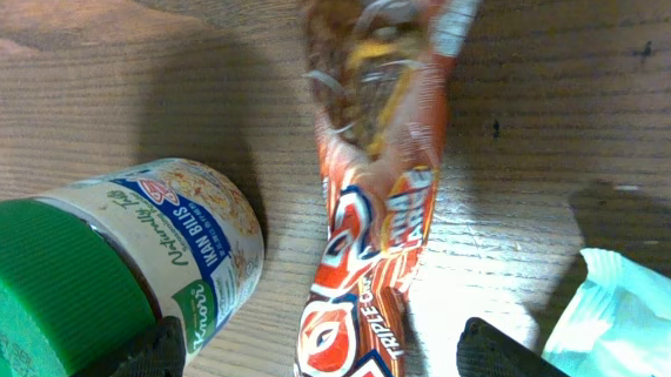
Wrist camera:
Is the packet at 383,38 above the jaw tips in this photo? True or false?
True.
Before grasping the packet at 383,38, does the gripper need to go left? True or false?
false
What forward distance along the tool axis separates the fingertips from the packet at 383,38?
About 3.3 cm, forward only.
